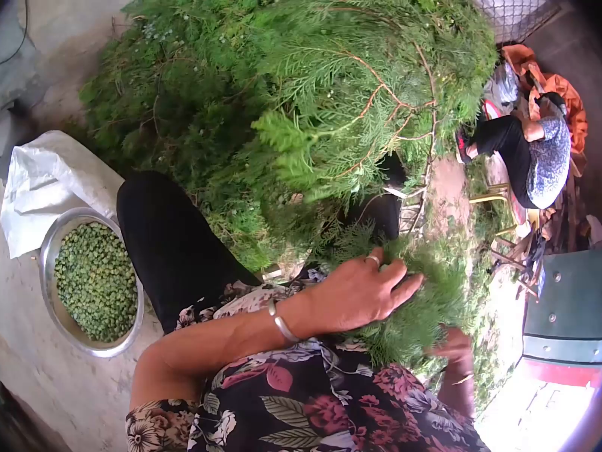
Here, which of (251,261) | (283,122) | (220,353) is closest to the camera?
(283,122)

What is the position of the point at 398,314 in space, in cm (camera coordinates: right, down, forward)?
(12.2, 11.1, 25.5)

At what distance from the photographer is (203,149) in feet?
1.999

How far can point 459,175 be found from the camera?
106.4 centimetres

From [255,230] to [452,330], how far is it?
2.027 ft

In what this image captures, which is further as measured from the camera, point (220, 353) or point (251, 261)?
point (251, 261)

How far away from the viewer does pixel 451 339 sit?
0.248 m

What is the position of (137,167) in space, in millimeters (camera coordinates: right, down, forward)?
(-562, -196, 632)

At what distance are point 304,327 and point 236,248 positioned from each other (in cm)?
51.6

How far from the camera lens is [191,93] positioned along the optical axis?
0.597 meters

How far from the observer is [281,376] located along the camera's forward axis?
0.186 metres

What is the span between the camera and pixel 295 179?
0.285 metres

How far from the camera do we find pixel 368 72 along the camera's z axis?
0.512ft

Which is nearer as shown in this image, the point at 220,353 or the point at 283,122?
the point at 283,122

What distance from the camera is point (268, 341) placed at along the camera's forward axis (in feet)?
0.767

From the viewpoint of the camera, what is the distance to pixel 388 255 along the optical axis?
11.70 inches

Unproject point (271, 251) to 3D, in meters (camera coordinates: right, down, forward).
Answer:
(-0.096, 0.084, 0.746)

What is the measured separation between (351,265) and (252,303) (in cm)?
16.3

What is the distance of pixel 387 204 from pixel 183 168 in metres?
0.622

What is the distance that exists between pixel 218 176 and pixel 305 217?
1.140 feet

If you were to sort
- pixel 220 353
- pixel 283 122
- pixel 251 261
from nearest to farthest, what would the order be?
pixel 283 122
pixel 220 353
pixel 251 261

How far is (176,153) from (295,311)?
2.152ft
